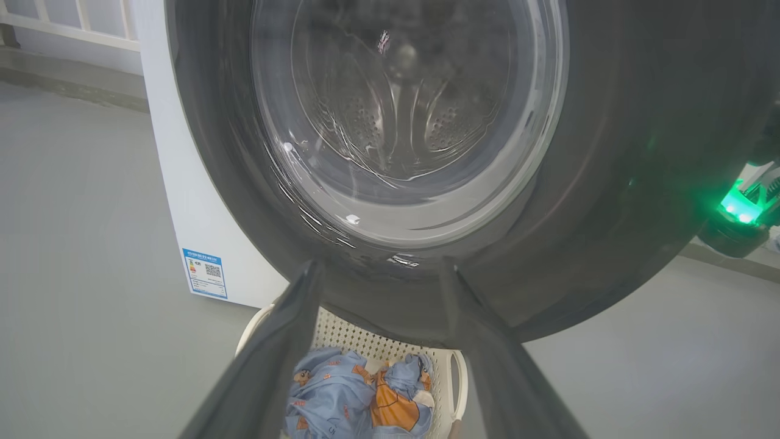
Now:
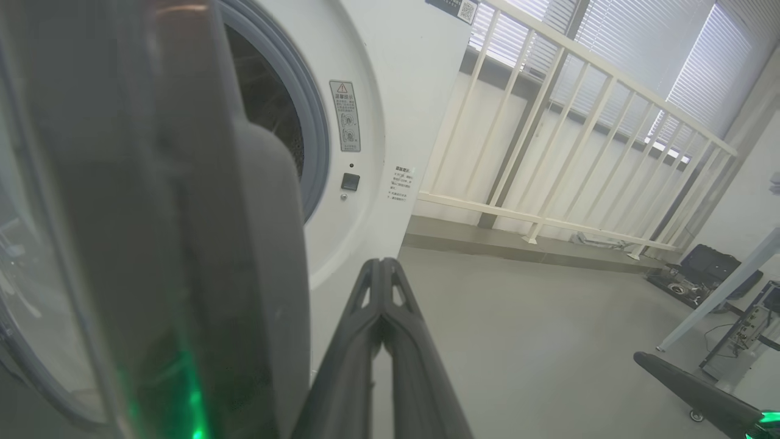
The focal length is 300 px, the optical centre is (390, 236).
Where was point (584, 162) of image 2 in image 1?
out of view
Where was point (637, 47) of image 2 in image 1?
out of view
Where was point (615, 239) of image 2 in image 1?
out of view
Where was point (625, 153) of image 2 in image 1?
out of view
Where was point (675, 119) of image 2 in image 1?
out of view
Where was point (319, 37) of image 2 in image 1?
out of view
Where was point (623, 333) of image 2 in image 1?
out of view
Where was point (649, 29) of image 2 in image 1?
out of view
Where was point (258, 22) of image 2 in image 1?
out of view
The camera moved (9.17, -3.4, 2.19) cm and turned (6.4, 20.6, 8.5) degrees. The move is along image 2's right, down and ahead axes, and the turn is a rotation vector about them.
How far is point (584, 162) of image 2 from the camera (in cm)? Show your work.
Same point in image 1: out of view, so can't triangulate
Estimated depth ≈ 160.3 cm
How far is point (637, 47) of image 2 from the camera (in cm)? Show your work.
Same point in image 1: out of view, so can't triangulate
Estimated depth ≈ 139.5 cm
